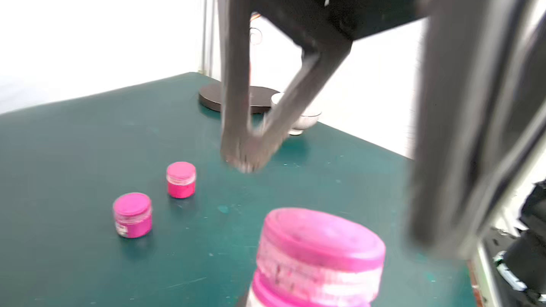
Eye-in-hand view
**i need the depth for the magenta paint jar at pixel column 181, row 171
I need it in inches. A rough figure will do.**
Approximately 13 in.

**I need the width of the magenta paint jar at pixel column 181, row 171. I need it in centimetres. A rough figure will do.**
I'd estimate 3 cm.

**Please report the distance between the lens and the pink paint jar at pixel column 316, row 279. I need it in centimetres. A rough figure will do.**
Somewhere near 6 cm.

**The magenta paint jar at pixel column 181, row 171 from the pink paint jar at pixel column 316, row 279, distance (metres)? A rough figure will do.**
Roughly 0.31 m in a straight line.

